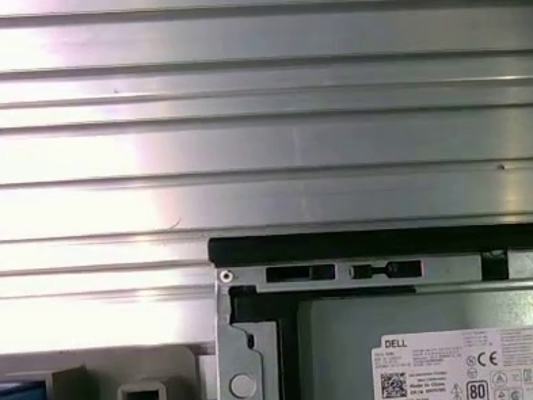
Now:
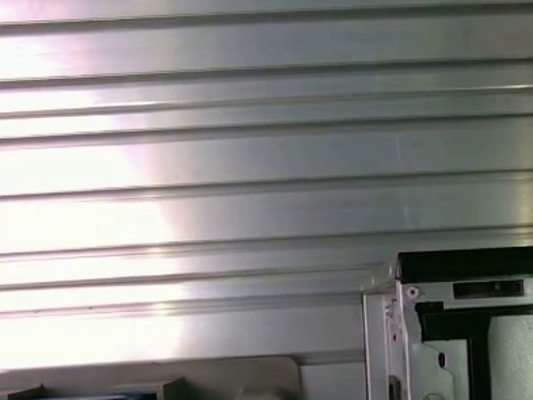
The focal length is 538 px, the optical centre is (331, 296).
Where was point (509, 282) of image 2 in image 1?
[321, 266]
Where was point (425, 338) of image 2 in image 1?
[233, 320]
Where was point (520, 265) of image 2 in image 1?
[330, 249]
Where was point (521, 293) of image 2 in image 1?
[333, 277]
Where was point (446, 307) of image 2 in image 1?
[259, 290]
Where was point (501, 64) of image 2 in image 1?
[399, 59]
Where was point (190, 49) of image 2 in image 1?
[93, 46]
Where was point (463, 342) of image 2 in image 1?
[272, 324]
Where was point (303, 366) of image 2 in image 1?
[201, 356]
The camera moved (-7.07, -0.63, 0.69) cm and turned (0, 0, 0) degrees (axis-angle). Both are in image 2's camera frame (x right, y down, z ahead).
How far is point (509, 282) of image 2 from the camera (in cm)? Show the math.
Match in image 1: (321, 266)
Lens distortion: small
Without the rotation = (321, 266) rotated by (0, 0, 0) degrees = (321, 266)
Parallax in x = 321 - 509 = -188 px
Pixels from centre = 321 - 331 = -10 px
Depth = (focal length * move right - pixels from centre * move ahead) / parallax = (538 * (-7.07) - (-10) * 0.69) / (-188) = (-3803.66 - (-6.9)) / (-188) = -3796.76 / (-188) = 20.2 cm
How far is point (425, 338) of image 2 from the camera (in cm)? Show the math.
Match in image 1: (233, 320)
Lens distortion: small
Without the rotation = (233, 320) rotated by (0, 0, 0) degrees = (233, 320)
Parallax in x = 233 - 425 = -192 px
Pixels from centre = 233 - 331 = -98 px
Depth = (focal length * move right - pixels from centre * move ahead) / parallax = (538 * (-7.07) - (-98) * 0.69) / (-192) = (-3803.66 - (-67.62)) / (-192) = -3736.04 / (-192) = 19.5 cm
